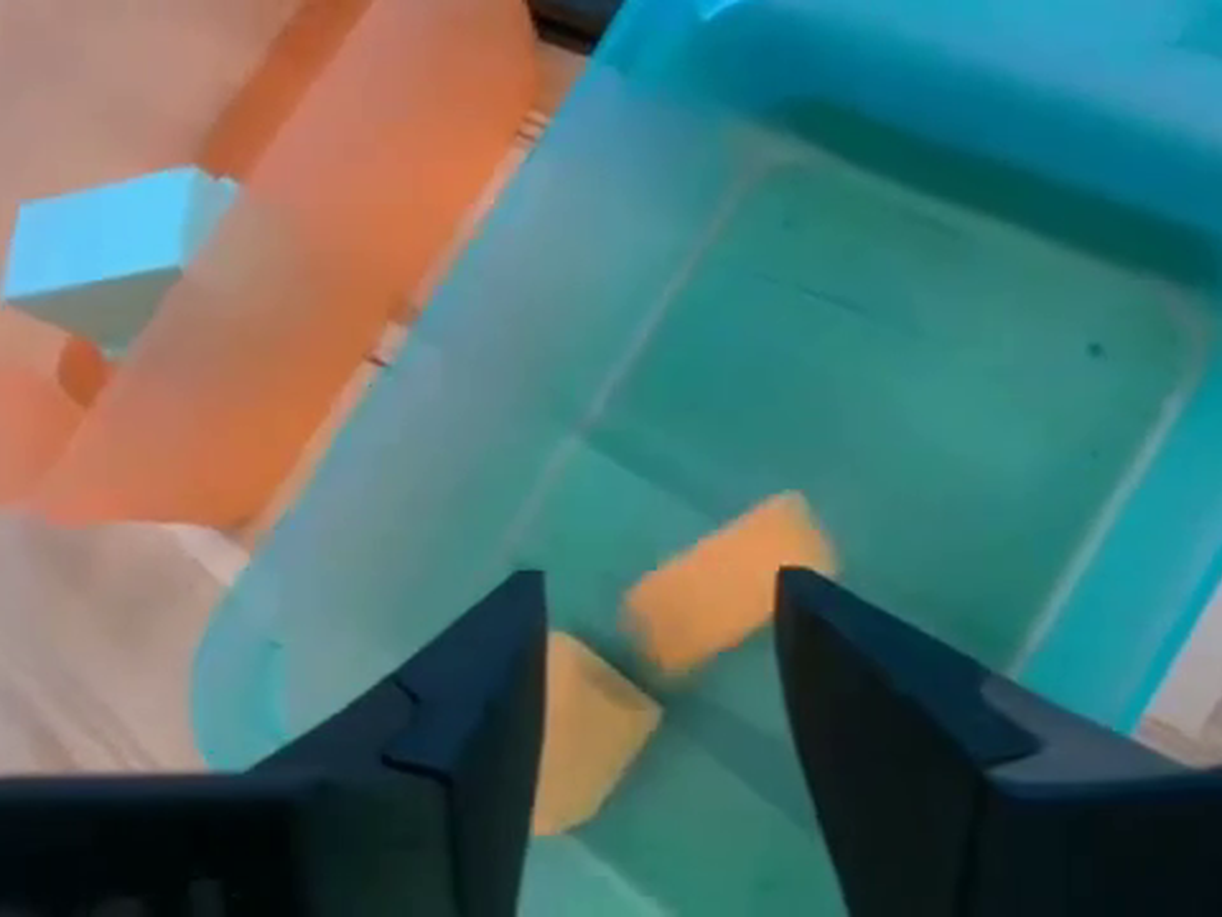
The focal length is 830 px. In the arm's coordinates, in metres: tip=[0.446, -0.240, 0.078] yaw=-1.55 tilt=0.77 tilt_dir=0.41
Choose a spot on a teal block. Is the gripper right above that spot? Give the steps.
Teal block: at (113, 248)
Going straight down, the gripper lands at: (770, 660)
Error right in the image ≈ -0.156 m
Error up in the image ≈ 0.105 m
Image right, in the arm's axes = (cos(yaw), sin(yaw)) = (cos(-1.55), sin(-1.55)) = (0.021, -1.000)
Image up, in the arm's axes = (-sin(yaw), cos(yaw)) = (1.000, 0.021)
Move = error right × image right + error up × image up = -0.156 × (0.021, -1.000) + 0.105 × (1.000, 0.021) = (0.102, 0.158) m
New position = tip + move = (0.446, -0.240) + (0.102, 0.158) = (0.548, -0.082) m
Length of the move = √(0.102² + 0.158²) = 0.188 m
Lined up (within 0.02 m)? 0.188 ≥ 0.02, so no
